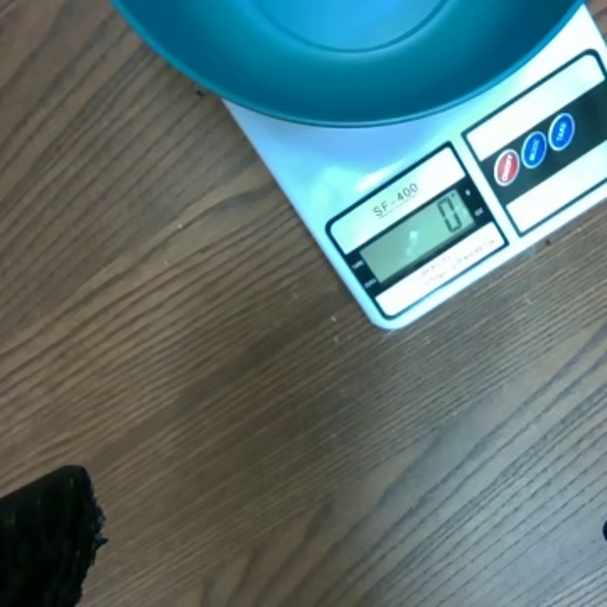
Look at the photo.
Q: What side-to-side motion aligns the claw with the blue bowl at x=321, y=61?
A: Left 0.7 inches.
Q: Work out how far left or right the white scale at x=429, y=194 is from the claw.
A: Right 1.1 inches.
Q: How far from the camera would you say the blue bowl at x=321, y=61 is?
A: About 9.1 inches.
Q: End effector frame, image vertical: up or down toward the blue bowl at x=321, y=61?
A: Up.
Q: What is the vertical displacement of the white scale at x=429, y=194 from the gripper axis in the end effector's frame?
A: Up 0.3 inches.
